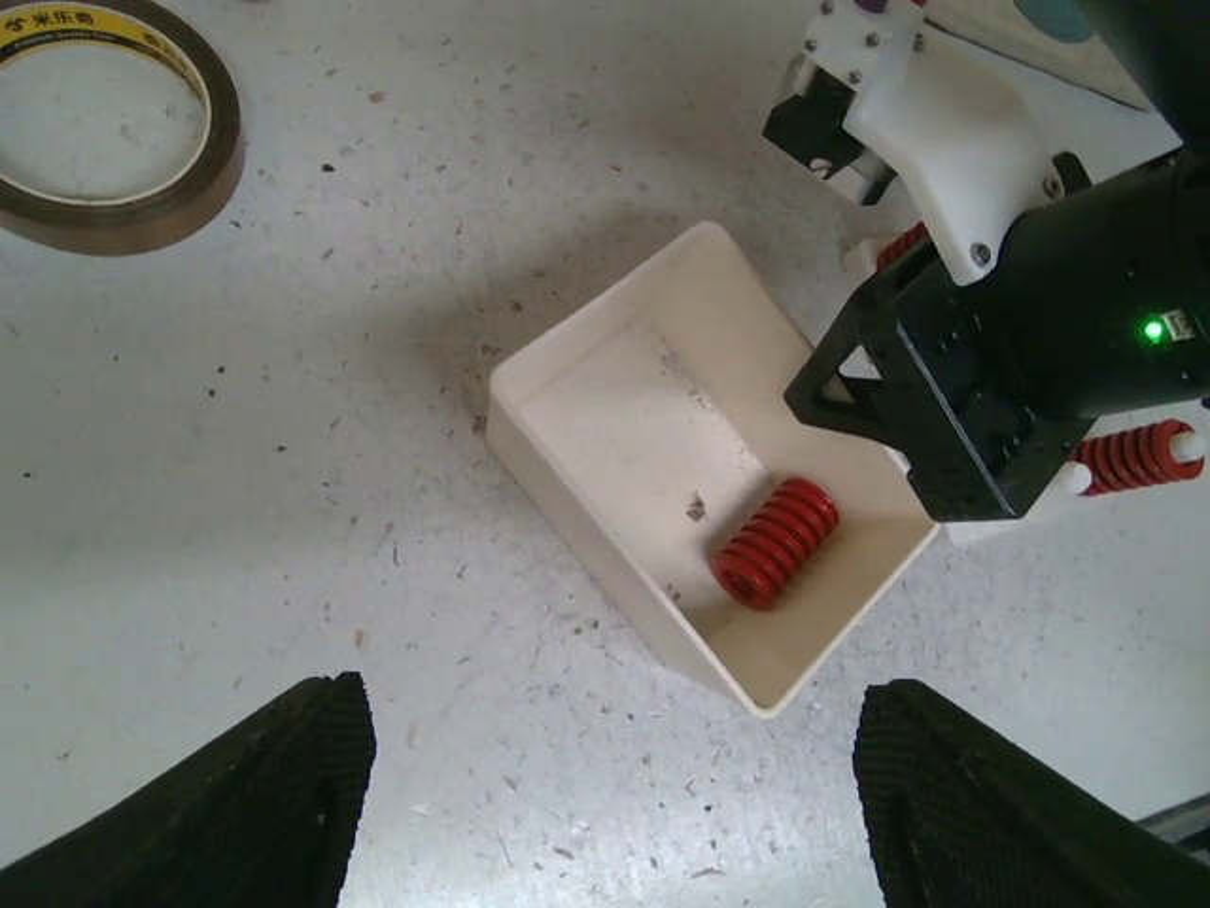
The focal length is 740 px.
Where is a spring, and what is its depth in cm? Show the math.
Pixel: (791, 524)
Edges: (731, 595), (823, 492)
Apparent size = √((823 − 731)² + (595 − 492)²) = 138 px
Actual size ≈ 5.8 cm
Distance = focal length × actual size ÷ apparent size = 740 × 5.8 ÷ 138 = 31.1 cm
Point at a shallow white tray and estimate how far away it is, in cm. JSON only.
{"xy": [639, 411], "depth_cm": 32.7}
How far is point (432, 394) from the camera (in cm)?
29.7
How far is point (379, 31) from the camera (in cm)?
32.6
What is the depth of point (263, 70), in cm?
30.4
